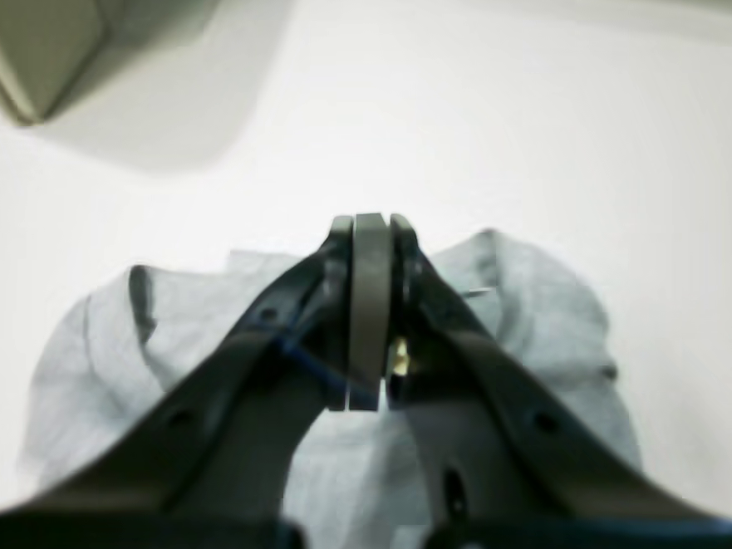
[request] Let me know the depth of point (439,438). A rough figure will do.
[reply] The camera is 9 cm from point (439,438).
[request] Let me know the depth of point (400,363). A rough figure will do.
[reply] The camera is 10 cm from point (400,363).
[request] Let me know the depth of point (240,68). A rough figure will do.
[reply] The camera is 40 cm from point (240,68).
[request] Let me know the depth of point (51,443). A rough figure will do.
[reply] The camera is 21 cm from point (51,443).
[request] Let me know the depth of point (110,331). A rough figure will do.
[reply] The camera is 23 cm from point (110,331).
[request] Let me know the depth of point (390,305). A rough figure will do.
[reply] The camera is 10 cm from point (390,305).
